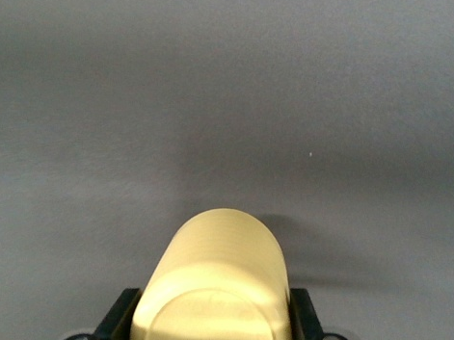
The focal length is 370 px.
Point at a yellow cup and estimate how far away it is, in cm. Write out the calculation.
Position in the image: (211, 331)
Edge pixels: (136, 309), (287, 309)
Size in the image = 287 − 136 = 151 px
True size ≈ 5.4 cm
Depth = focal length × true size / size in the image = 370 × 5.4 / 151 = 13.2 cm
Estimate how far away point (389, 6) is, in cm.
23.9
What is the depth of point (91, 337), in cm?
11.8
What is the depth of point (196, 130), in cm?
24.8
